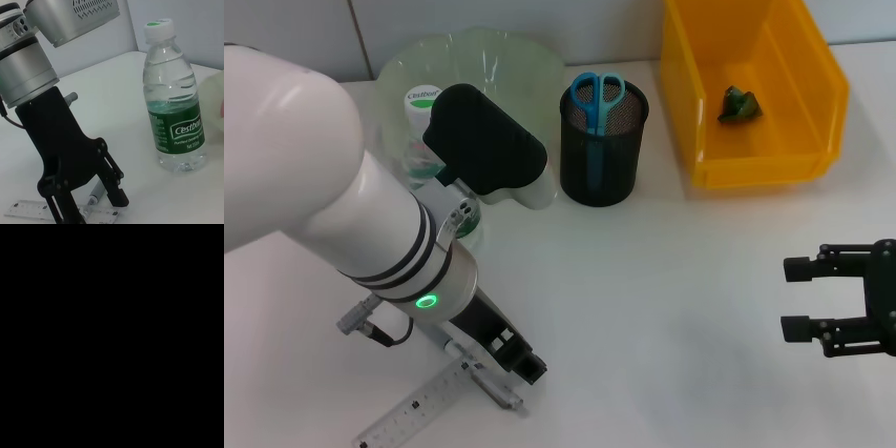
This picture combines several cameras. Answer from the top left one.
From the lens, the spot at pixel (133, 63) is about 91.7 cm away.
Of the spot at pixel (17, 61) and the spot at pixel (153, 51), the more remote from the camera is the spot at pixel (153, 51).
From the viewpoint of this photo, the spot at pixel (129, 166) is 51.7 cm away.
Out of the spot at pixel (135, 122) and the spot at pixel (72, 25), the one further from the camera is the spot at pixel (135, 122).
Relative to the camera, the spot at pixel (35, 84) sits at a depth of 34.3 cm.
